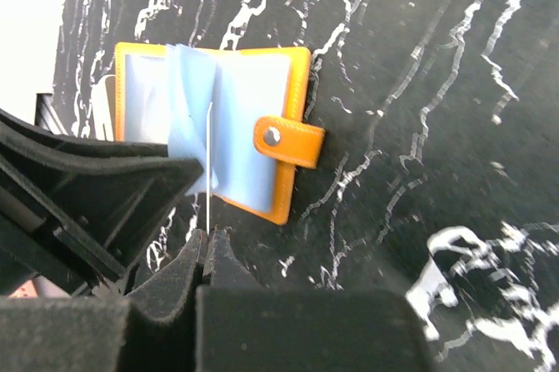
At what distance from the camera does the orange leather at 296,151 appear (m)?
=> That's 0.194 m.
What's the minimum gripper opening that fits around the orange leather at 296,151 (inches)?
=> Around 0.9 in, I'd say.
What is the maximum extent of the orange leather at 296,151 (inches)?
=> Estimated 1.5 in.
